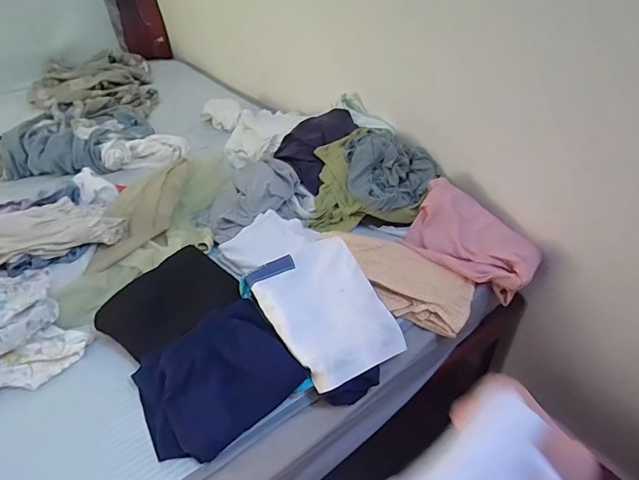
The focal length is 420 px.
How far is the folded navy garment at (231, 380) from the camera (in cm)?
63.0
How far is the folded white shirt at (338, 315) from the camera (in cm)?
68.1
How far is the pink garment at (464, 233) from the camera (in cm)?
84.9
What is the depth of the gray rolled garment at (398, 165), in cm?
98.4
